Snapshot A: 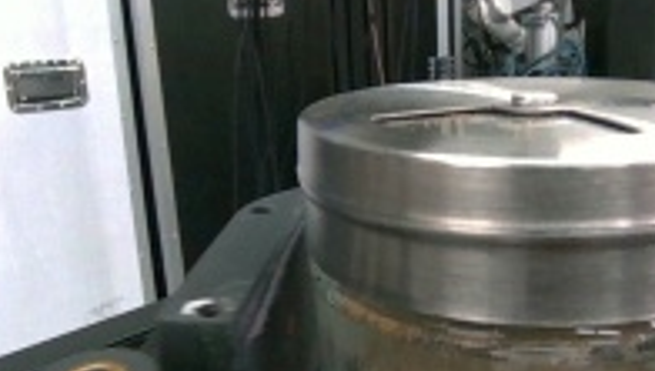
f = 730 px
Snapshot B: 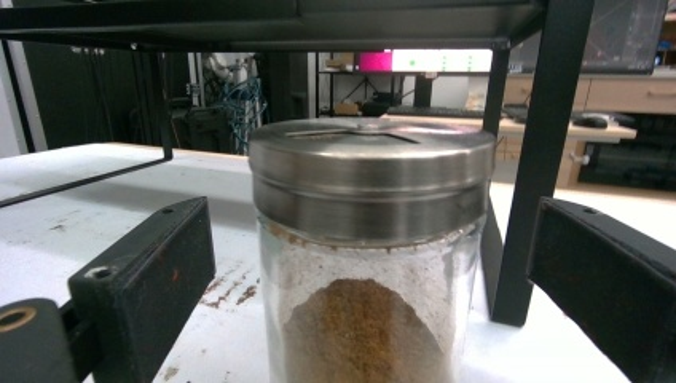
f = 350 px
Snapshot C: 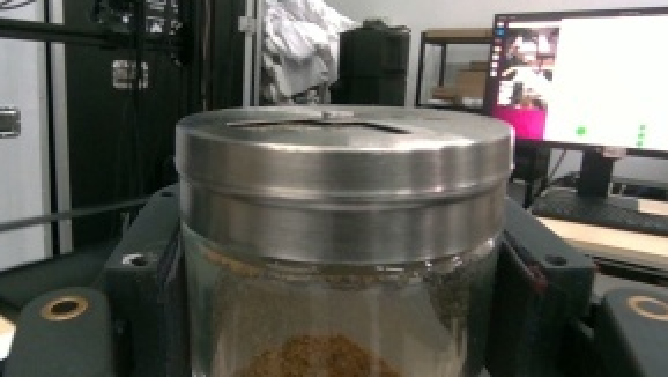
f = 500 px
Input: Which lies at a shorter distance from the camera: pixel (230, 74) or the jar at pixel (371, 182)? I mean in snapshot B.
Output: jar at pixel (371, 182)
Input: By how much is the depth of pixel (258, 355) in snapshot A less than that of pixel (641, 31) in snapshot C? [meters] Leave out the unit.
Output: 1.23
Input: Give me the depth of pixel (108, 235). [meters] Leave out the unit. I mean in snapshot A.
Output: 1.83
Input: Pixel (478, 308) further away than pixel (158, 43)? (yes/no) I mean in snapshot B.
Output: no
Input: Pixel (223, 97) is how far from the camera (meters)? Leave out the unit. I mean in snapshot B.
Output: 2.28
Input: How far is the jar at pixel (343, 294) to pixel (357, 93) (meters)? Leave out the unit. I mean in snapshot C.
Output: 2.43
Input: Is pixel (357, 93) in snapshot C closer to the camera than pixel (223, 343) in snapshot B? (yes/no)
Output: no
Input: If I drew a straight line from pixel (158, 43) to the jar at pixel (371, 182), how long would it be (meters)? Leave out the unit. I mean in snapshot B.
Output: 0.38
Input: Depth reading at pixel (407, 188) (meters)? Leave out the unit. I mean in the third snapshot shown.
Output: 0.06
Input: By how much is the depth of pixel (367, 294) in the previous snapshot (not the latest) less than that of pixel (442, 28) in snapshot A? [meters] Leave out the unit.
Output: 2.20
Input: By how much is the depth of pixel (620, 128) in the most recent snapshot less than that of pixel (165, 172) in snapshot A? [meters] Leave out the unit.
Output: 0.52
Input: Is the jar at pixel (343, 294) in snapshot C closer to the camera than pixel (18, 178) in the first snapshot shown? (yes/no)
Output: yes
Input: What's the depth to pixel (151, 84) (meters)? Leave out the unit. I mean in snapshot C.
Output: 2.01
